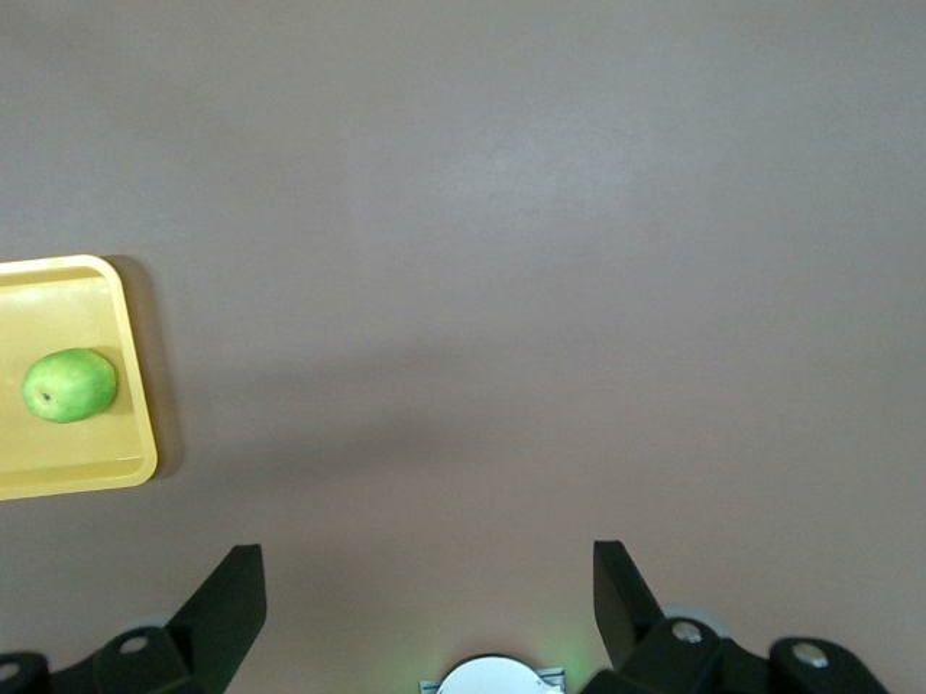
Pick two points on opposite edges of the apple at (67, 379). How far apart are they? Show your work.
Physical span ~ 7.5 cm
Opposite edges: (58, 351), (80, 418)
Apparent span = sqrt((80 - 58)**2 + (418 - 351)**2) = 71 px
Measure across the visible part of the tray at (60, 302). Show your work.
Physical span ~ 27.0 cm
Opposite edges: (78, 256), (78, 490)
Apparent span = 490 - 256 = 234 px
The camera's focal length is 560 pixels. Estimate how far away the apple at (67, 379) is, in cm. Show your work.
Distance = focal length * physical span / apparent span = 560 * 7.5 / 71 = 59.2 cm
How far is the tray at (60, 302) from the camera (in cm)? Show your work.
Distance = focal length * physical span / apparent span = 560 * 27.0 / 234 = 64.6 cm
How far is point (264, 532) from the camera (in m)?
0.680
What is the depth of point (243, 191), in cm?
60.8
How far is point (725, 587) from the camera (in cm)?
69.4
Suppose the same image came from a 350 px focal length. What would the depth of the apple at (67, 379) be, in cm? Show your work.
Distance = focal length * physical span / apparent span = 350 * 7.5 / 71 = 37.0 cm
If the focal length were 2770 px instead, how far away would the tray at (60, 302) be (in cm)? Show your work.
Distance = focal length * physical span / apparent span = 2770 * 27.0 / 234 = 319.6 cm
